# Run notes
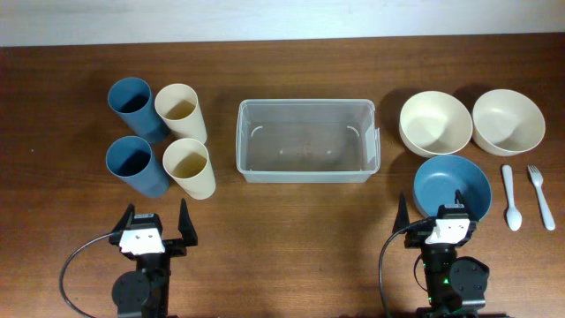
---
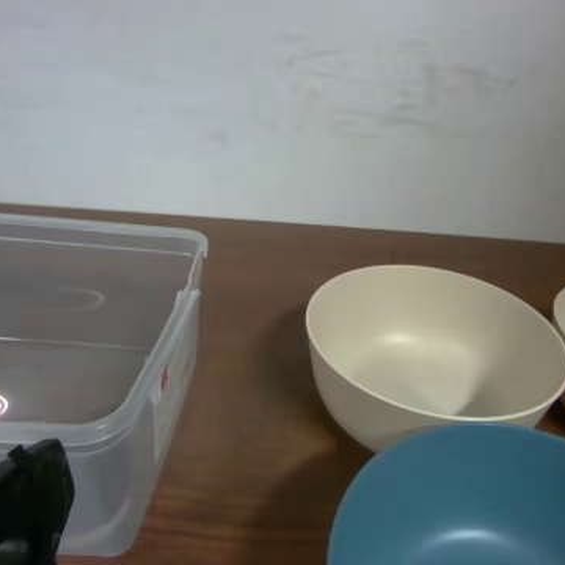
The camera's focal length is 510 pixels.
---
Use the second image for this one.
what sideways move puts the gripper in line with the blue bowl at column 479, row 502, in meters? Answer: right 0.084m
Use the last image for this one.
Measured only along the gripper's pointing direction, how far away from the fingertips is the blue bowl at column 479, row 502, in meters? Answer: 0.122m
